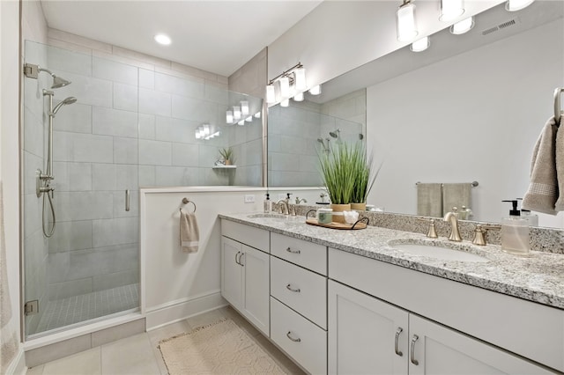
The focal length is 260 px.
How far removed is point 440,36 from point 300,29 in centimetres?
135

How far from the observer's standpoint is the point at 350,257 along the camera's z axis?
3.73 ft

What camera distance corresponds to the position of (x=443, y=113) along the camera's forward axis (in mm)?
1367

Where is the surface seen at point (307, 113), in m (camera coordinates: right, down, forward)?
(0.22, -0.65, 2.29)

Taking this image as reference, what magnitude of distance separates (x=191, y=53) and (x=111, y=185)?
1658 mm

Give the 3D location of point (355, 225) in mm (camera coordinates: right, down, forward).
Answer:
(444, 231, 1570)

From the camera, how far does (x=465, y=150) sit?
4.19 ft

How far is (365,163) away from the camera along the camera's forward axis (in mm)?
1741

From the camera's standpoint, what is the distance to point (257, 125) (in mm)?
2840

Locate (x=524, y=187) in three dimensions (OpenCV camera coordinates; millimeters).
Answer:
(1023, -2, 1098)

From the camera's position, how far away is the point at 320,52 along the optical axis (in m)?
2.18

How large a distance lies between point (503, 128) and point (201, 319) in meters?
2.35

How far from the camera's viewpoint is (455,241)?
1.22 m

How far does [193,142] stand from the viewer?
8.79ft

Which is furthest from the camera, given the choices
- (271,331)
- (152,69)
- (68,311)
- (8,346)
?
(152,69)

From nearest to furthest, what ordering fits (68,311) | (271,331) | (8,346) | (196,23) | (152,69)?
(8,346), (271,331), (68,311), (196,23), (152,69)

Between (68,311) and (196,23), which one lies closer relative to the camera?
(68,311)

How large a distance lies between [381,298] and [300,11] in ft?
7.61

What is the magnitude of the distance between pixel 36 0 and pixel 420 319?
3207mm

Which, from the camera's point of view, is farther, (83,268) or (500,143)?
(83,268)

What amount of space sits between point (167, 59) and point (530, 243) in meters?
3.46

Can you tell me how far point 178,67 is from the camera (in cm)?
308

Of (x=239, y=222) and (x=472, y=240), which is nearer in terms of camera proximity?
(x=472, y=240)
